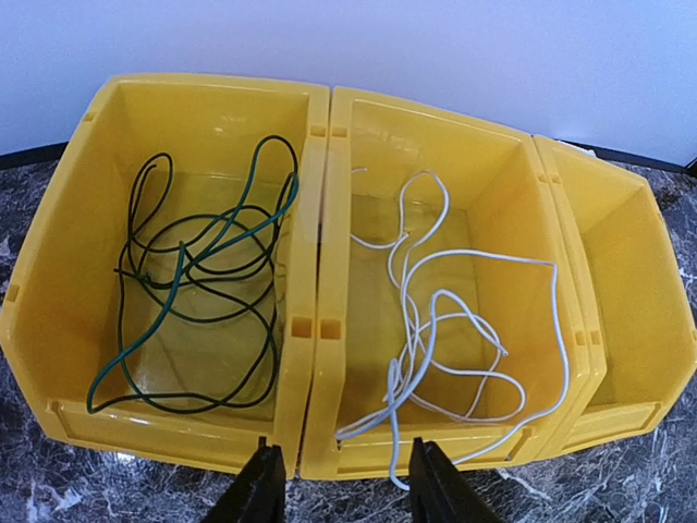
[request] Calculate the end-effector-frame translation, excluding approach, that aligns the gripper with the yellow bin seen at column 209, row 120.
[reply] Left 7.3 centimeters, up 8.3 centimeters.
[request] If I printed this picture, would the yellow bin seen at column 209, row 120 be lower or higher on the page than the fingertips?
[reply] Higher.
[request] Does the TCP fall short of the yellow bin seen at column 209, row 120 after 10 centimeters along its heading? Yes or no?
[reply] Yes.
